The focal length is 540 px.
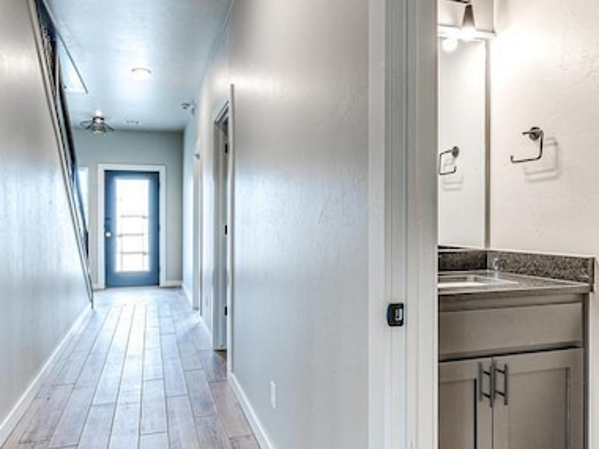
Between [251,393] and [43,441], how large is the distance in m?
1.06

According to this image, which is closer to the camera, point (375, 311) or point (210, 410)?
point (375, 311)

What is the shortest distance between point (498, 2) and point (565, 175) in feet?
2.99

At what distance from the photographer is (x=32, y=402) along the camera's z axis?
3.27 meters

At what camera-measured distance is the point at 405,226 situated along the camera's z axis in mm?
1241

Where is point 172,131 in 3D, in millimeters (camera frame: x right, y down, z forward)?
(-2092, -1531, 9146)

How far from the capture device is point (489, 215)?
2489 millimetres

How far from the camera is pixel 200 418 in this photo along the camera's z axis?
3.02 metres

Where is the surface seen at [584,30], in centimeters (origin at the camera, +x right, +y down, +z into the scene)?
(105, -71, 196)

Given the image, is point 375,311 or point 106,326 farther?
point 106,326

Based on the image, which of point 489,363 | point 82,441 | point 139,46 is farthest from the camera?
point 139,46

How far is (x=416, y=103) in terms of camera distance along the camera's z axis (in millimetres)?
1241

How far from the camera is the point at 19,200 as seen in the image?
124 inches

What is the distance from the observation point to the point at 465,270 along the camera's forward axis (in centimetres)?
245

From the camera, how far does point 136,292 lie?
27.9ft

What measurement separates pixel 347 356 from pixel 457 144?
149cm

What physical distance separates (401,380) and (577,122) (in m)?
1.35

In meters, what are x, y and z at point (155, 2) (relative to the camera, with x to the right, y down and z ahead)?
(-0.98, -1.52, 3.84)

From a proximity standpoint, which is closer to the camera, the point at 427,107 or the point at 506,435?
the point at 427,107

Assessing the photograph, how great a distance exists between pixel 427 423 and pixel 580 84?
57.2 inches

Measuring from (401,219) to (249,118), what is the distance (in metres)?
1.99

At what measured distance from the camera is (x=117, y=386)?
11.9 ft

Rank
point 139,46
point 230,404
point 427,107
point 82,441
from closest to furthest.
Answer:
point 427,107, point 82,441, point 230,404, point 139,46
